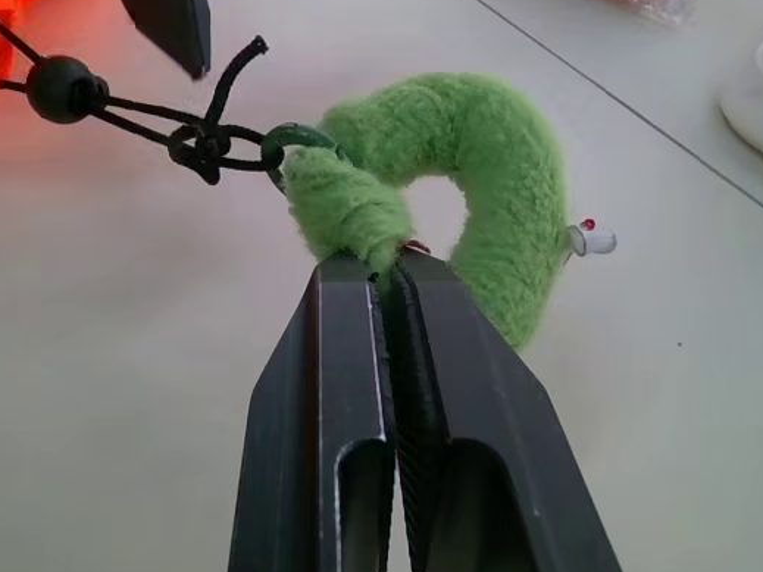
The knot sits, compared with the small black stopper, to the right in the photo.
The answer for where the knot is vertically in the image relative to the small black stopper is down.
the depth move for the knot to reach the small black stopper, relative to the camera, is farther
